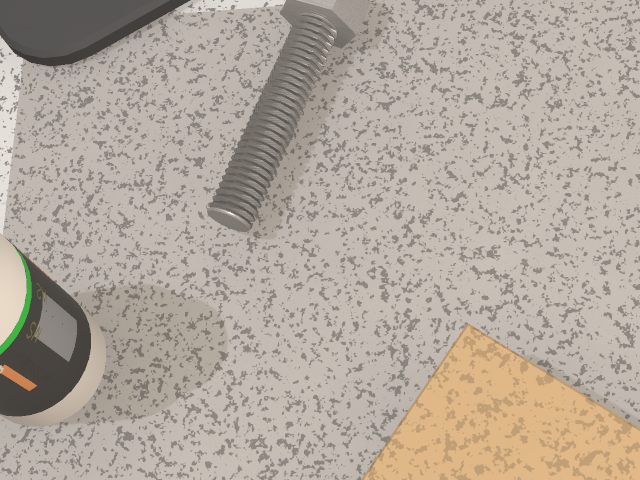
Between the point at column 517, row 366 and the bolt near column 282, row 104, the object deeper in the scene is the bolt near column 282, row 104.
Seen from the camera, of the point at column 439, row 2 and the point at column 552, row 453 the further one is the point at column 439, row 2.
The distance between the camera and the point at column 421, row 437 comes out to 31.5 centimeters.
